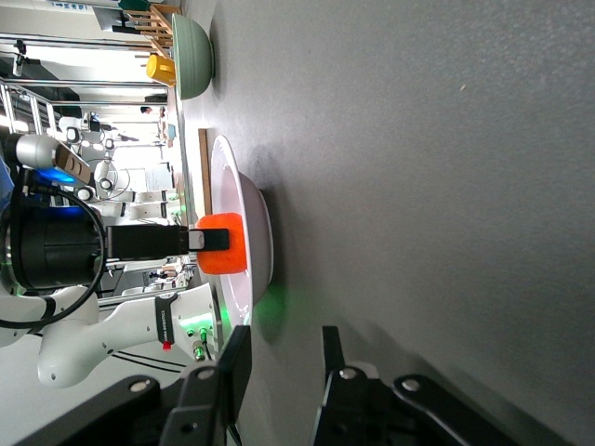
Question: I need the actual distance from point [250, 393] to point [575, 163], not the on-screen one. In inches, please.
Answer: 22.0in

Question: Give me the range from the camera to point [181, 325]. In inches, please.
Answer: 34.6in

Question: Estimate the distance between the camera and point [561, 356]. In inches, please.
Answer: 3.7in

Question: Quick one: depth of point [575, 163] (inches)?
Answer: 3.4in

Question: which one closer to camera, point [303, 224] or point [250, 393]?
Answer: Point [303, 224]

Question: Where along the depth axis is point [342, 57], counting from the camera (inches)?
Answer: 7.2in

Question: Checking: how far is point [561, 187] from my camera right now (inches)?
Answer: 3.5in

Question: If you measured straight from point [181, 325] to point [303, 224] with a ruler, what would you get (inches)?
Answer: 28.7in

